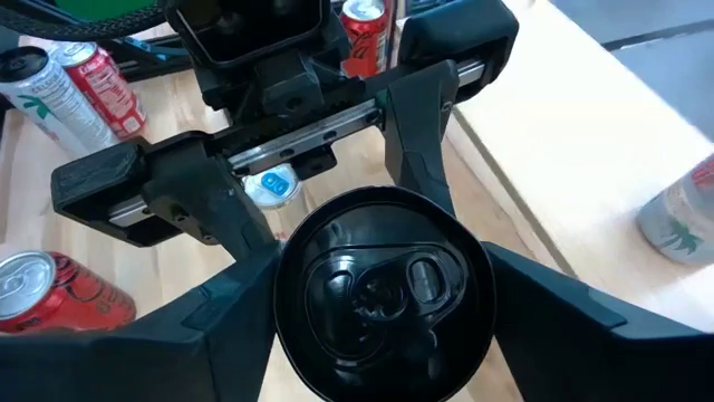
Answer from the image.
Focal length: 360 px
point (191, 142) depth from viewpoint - 13.7 centimeters
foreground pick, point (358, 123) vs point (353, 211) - point (353, 211)
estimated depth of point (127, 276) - 39.9 centimeters
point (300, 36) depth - 13.6 centimeters
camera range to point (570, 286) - 7.5 centimeters
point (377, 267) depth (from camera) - 9.7 centimeters
